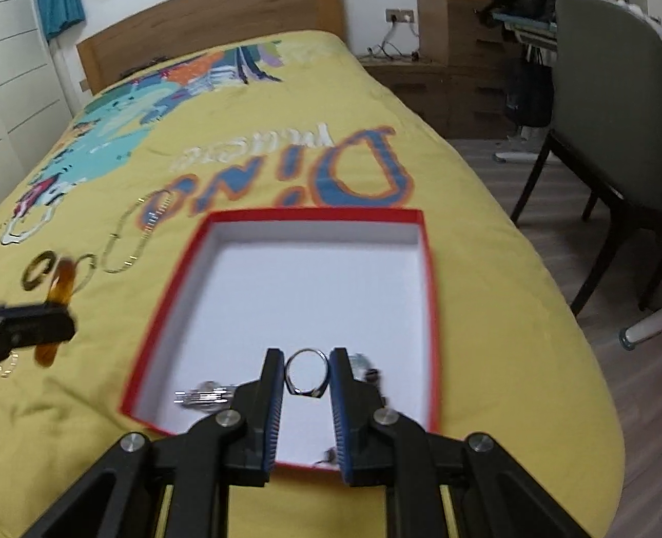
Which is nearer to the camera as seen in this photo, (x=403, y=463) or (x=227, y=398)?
(x=403, y=463)

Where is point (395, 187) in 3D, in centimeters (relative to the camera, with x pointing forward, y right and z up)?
(36.2, 7.8, 9.7)

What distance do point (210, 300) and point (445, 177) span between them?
1.062ft

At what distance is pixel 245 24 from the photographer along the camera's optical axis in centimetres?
125.9

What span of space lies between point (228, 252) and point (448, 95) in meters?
1.54

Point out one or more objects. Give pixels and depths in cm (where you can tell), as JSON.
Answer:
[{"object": "red box", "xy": [428, 288], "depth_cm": 21.8}, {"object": "grey chair", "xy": [614, 114]}, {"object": "silver ring", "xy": [306, 381]}]

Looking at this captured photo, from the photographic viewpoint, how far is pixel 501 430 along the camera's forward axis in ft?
0.55

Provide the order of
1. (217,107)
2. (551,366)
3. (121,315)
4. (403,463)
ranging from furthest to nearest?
(217,107) → (121,315) → (551,366) → (403,463)

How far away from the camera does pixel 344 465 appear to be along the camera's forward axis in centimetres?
6.8

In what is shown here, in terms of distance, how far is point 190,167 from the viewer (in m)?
0.45

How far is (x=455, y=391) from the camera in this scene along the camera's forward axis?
192 millimetres

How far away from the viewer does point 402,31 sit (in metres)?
1.41

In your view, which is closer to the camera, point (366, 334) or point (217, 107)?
point (366, 334)

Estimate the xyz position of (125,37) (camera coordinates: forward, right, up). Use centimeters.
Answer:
(114.5, -113.8, 135.2)

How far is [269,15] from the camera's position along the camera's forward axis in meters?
1.24

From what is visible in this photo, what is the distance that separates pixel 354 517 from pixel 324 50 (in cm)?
139.9

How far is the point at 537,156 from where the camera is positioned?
136.1 cm

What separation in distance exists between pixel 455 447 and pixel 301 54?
1351 millimetres
